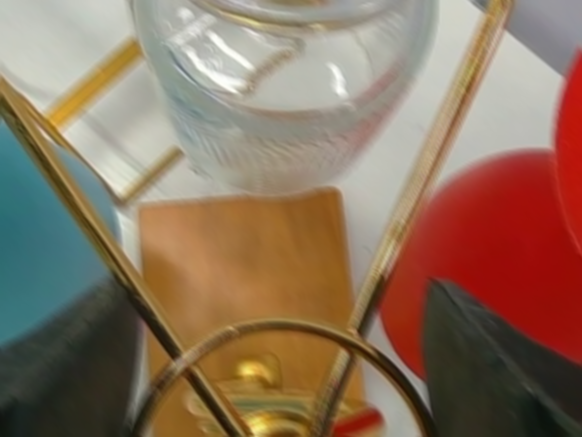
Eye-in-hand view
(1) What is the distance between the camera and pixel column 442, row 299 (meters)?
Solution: 0.128
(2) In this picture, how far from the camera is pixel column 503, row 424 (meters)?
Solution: 0.089
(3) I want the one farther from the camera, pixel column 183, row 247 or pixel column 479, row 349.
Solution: pixel column 183, row 247
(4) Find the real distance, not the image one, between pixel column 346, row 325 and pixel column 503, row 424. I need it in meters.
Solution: 0.348
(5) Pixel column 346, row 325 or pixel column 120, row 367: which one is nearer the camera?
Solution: pixel column 120, row 367
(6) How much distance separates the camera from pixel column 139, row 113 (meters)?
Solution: 0.464
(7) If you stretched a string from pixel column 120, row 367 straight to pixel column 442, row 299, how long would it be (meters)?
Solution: 0.055
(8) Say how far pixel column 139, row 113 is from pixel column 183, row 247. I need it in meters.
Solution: 0.093
